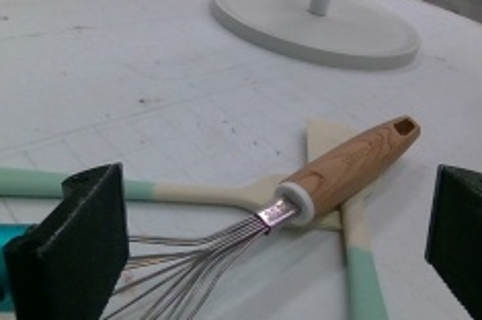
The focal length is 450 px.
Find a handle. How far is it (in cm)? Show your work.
Position in the image: (339, 173)
Edge pixels: (339, 148), (364, 185)
Span in the image = √((364 − 339)² + (185 − 148)²) = 45 px
Real span ≈ 2.2 cm
Distance from the camera = focal length × real span ÷ span in the image = 450 × 2.2 ÷ 45 = 22.0 cm
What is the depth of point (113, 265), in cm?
9.6
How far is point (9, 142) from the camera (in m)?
0.221
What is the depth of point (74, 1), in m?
0.389
